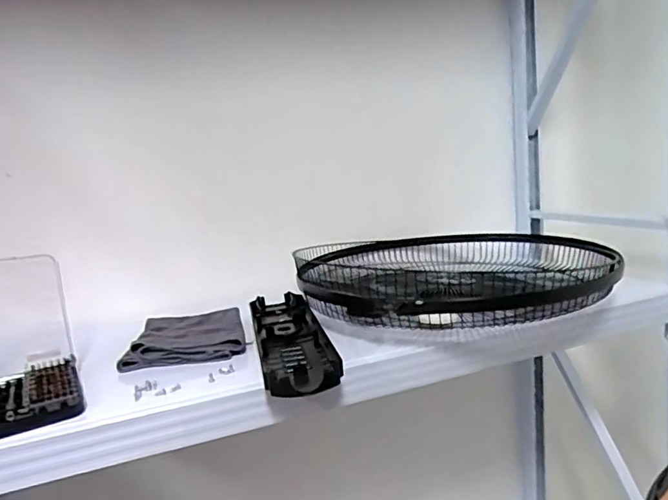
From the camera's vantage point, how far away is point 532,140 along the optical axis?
1180 mm

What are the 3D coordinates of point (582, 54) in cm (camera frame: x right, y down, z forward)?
(51.3, -40.4, 106.0)

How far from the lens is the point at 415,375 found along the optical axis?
66.7cm

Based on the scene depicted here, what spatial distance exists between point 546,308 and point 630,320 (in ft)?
0.861

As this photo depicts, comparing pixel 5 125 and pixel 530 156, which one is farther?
pixel 530 156

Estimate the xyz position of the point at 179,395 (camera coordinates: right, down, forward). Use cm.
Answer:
(-17.7, 16.7, 58.8)

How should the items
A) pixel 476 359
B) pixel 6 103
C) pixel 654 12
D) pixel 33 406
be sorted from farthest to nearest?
pixel 654 12
pixel 6 103
pixel 476 359
pixel 33 406

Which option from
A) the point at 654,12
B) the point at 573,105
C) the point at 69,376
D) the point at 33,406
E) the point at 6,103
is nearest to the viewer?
the point at 33,406

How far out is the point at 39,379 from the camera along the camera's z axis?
617 millimetres

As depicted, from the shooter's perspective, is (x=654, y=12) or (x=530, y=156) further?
(x=530, y=156)

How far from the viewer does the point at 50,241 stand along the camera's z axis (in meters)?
0.963

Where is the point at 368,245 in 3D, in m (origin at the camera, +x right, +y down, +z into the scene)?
(0.072, -0.010, 1.080)

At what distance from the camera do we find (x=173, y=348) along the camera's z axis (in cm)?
68.2

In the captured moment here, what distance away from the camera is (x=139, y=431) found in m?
0.554

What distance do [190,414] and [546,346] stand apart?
49.3cm

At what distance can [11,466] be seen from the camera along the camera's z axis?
1.699 feet

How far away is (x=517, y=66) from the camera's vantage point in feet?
4.029

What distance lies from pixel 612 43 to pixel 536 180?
0.311 meters

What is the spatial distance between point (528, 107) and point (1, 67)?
999mm

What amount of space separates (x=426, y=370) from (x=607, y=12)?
81.6cm

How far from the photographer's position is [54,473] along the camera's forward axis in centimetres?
53.0

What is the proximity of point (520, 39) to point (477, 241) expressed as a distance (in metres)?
0.526
